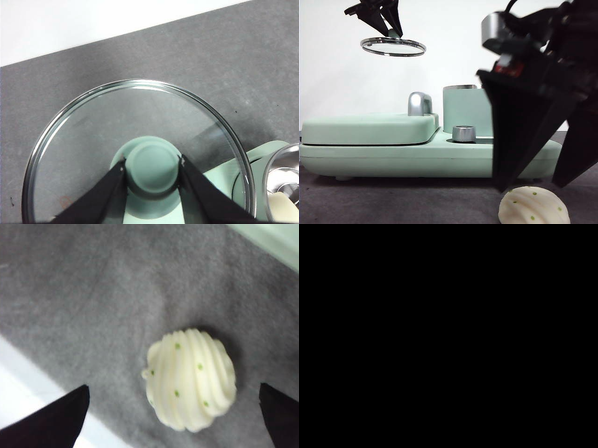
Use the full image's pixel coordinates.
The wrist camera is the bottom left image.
Can the hand, opened 3 cm, get around the ridged bun seen at (192, 379)? Reply YES or NO. NO
